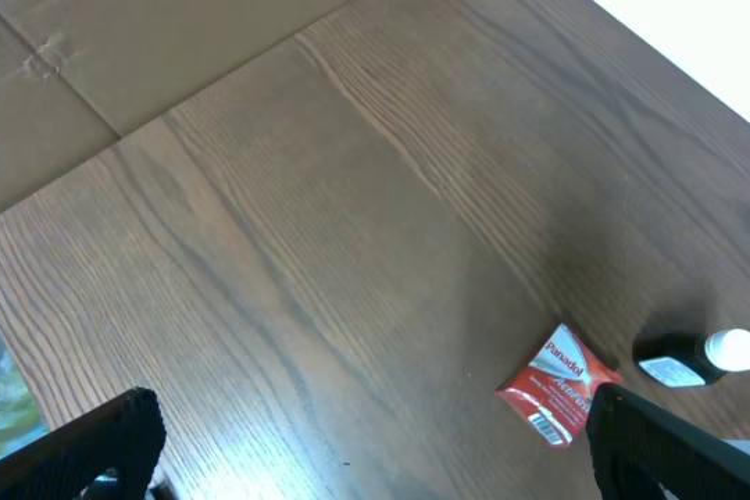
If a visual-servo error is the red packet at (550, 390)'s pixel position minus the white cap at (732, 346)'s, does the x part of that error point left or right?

left

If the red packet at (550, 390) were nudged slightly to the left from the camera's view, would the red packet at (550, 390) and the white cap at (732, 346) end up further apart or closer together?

further apart

